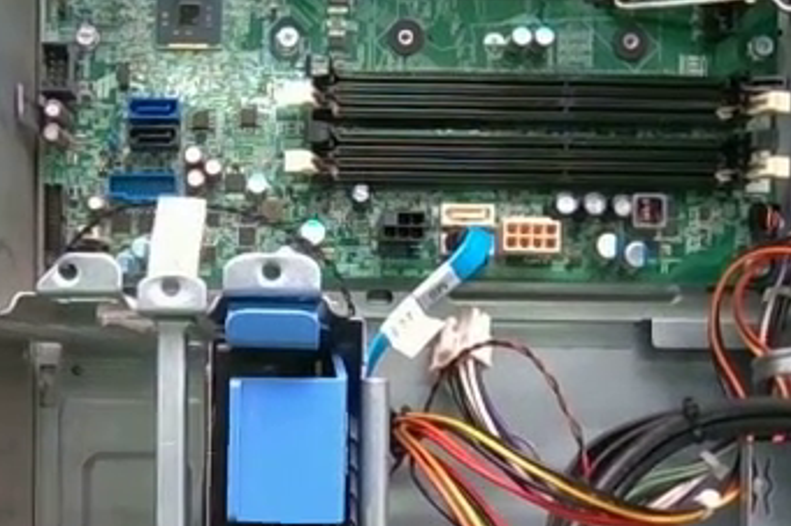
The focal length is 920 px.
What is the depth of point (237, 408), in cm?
16.3
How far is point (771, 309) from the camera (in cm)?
28.9
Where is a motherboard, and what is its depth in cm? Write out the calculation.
Location: (344, 28)
Endpoints: (42, 53), (780, 53)
Size in the image = 780 - 42 = 738 px
Physical size ~ 24.2 cm
Distance from the camera = focal length * physical size / size in the image = 920 * 24.2 / 738 = 30.2 cm
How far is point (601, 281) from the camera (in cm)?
30.7
